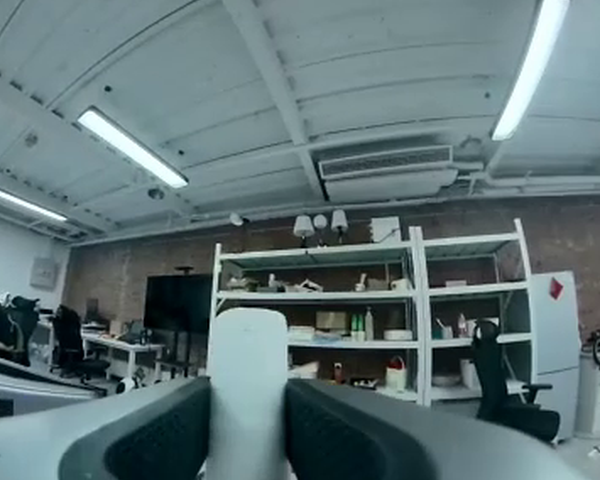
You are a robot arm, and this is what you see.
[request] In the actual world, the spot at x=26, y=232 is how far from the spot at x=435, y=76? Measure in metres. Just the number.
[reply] 6.947
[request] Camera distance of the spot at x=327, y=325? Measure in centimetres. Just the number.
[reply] 233.7
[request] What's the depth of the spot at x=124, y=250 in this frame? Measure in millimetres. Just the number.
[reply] 3852
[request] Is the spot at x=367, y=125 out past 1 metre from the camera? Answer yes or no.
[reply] Yes.
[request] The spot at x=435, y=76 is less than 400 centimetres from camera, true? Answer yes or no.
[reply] Yes.
